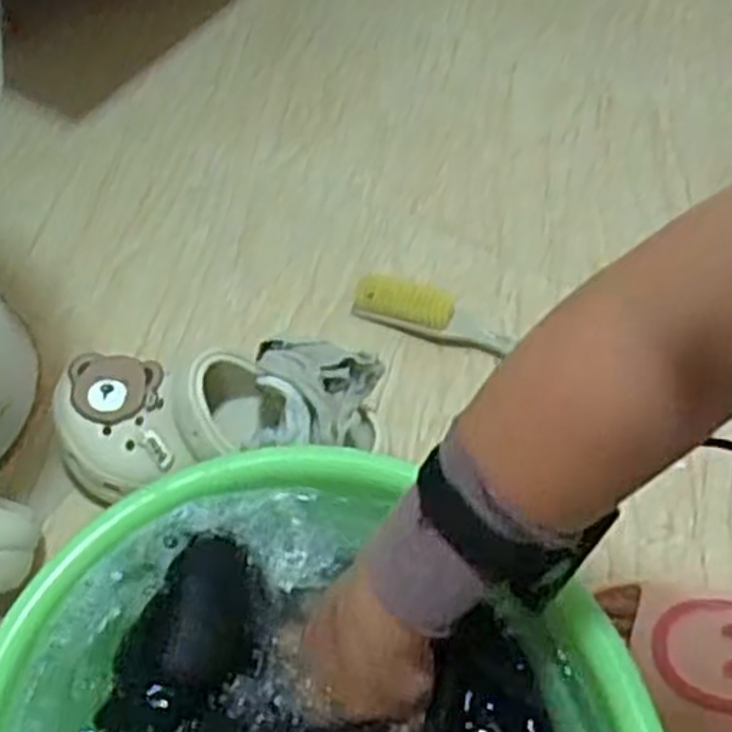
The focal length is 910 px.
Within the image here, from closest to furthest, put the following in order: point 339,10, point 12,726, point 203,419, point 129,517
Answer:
point 12,726
point 129,517
point 203,419
point 339,10

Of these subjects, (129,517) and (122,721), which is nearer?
(122,721)

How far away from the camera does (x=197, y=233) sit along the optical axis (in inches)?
33.67

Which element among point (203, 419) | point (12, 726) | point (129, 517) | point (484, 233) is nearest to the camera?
point (12, 726)

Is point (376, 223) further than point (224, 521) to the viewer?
Yes

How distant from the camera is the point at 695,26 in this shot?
41.19 inches

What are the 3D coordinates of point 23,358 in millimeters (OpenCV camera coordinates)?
(-307, -8, 788)

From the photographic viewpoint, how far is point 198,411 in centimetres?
65.6

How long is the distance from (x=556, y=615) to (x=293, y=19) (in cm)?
79.5

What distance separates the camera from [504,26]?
40.87 inches

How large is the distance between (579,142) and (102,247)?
1.622 ft

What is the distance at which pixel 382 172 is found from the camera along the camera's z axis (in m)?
0.925

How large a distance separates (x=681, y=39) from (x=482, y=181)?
319 millimetres

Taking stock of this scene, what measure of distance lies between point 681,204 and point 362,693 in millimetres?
574

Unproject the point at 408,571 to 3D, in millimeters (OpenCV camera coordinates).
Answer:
(18, 98, 463)

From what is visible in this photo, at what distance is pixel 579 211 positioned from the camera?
0.881 meters

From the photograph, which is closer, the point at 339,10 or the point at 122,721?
the point at 122,721

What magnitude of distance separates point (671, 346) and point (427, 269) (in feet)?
1.570

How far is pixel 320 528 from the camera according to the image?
0.592 metres

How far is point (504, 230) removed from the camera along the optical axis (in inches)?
34.48

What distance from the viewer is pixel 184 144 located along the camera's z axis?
941mm

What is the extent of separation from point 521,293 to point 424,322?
9.6 cm

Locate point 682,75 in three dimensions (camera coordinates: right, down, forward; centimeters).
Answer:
(33.5, -31.5, 98.6)
